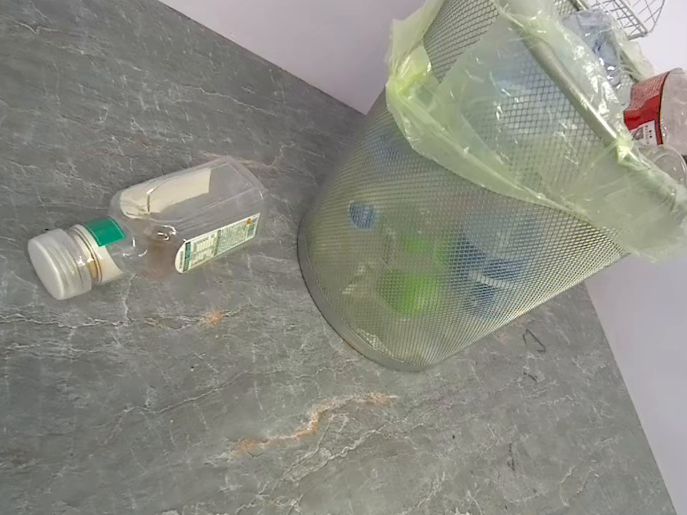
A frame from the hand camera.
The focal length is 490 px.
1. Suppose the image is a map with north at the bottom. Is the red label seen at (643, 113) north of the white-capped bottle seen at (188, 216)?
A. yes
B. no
B
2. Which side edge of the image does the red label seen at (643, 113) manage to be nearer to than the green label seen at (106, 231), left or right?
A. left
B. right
B
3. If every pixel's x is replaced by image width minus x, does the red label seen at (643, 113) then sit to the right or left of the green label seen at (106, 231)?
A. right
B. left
B
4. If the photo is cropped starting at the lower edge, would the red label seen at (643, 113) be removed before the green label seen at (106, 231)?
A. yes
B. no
B
